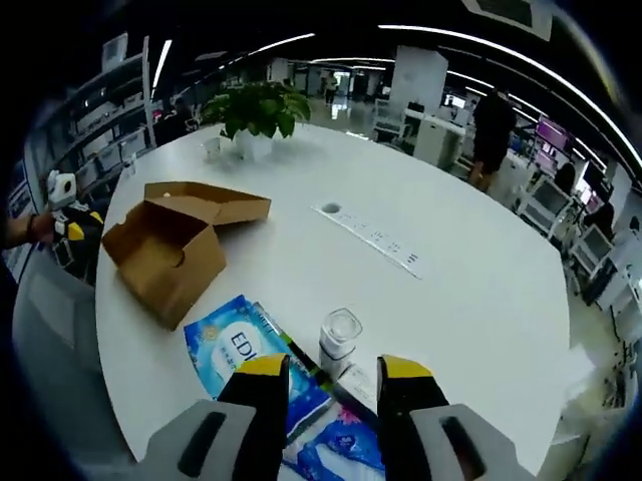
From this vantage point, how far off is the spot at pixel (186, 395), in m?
around 0.186 meters

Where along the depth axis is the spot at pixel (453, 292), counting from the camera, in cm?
around 33.2 centimeters

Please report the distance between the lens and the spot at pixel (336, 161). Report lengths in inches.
around 26.9 inches

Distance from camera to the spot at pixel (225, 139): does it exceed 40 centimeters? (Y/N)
Y

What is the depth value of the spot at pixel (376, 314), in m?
around 0.300 meters

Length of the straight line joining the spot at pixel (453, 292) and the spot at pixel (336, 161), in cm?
around 56.4 centimeters

